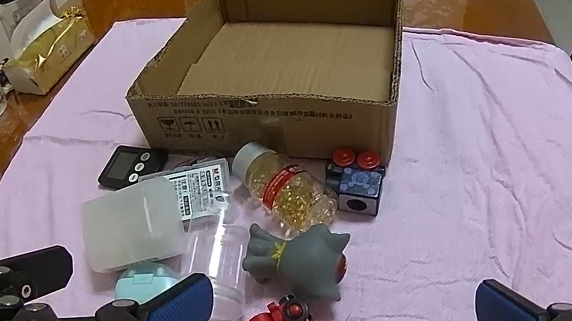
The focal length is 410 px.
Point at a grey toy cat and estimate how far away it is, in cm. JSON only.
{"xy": [311, 263], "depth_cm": 28.3}
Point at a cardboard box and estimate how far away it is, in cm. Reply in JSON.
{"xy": [293, 68], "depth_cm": 45.6}
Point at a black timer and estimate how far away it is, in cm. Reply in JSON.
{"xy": [132, 162], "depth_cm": 37.9}
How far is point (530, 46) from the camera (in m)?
0.510
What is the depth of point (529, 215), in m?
0.341
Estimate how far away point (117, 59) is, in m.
0.509
